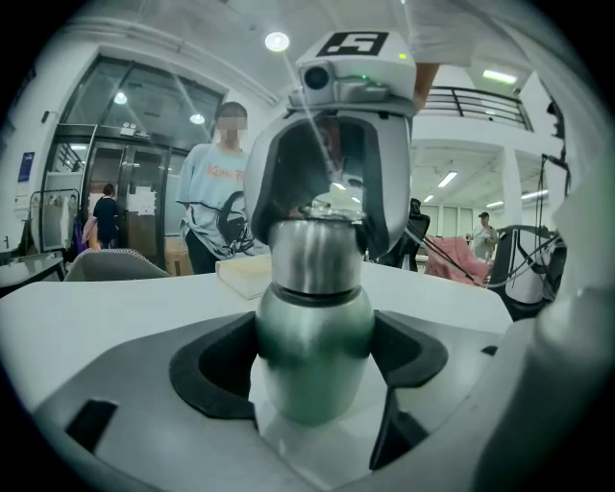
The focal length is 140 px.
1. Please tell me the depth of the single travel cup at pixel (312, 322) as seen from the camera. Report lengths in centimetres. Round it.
Around 6 cm.
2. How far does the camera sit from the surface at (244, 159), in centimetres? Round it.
Around 74 cm.
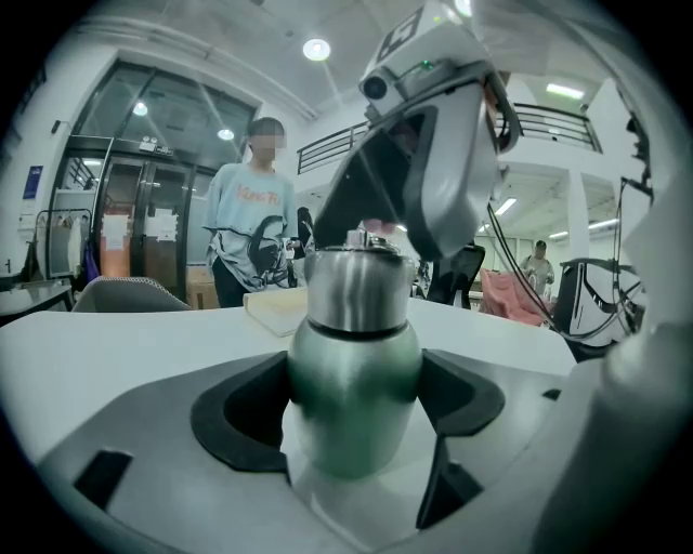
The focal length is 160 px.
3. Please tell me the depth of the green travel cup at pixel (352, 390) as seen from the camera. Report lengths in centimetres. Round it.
Around 6 cm.
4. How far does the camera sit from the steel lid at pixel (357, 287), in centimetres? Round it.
Around 7 cm.
